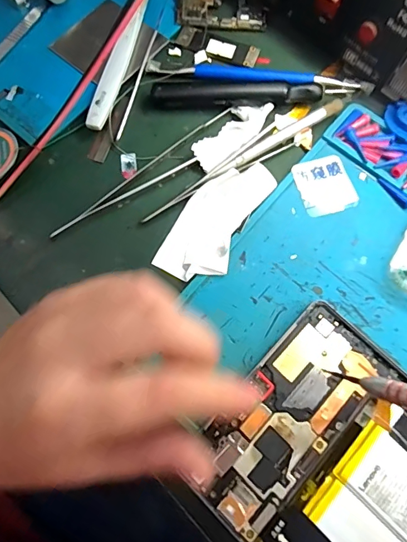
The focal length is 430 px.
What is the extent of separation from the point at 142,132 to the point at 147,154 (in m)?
0.018

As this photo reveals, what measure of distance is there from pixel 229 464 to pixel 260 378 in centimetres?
4.8

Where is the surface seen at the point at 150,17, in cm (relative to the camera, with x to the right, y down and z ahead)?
(-4.3, -20.3, 32.5)

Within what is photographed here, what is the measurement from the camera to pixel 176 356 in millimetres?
175

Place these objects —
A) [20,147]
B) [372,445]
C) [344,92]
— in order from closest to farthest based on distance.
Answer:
1. [372,445]
2. [20,147]
3. [344,92]

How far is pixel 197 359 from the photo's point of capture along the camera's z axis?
7.12 inches

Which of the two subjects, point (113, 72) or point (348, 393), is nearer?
point (348, 393)

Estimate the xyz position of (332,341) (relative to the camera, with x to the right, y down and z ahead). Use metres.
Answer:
(0.077, 0.041, 0.262)

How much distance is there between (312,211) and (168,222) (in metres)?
0.098

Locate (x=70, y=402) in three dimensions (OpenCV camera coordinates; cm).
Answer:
(-5.0, 4.9, 16.7)

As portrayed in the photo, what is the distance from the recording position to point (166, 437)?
18.2cm

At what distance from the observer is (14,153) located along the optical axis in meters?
0.279

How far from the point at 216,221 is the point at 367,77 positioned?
15.9cm

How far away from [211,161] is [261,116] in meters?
0.050

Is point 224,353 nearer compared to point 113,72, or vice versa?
point 224,353

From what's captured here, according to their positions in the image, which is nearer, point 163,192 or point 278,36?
point 163,192

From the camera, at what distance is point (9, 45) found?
31.6 centimetres

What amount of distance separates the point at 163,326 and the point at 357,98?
0.794 feet

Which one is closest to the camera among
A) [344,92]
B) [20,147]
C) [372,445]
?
[372,445]

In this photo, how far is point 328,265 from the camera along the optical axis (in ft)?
0.925

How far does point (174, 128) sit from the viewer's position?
30.8 centimetres

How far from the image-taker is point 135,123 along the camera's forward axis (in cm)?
30.3

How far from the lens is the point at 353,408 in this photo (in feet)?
0.833
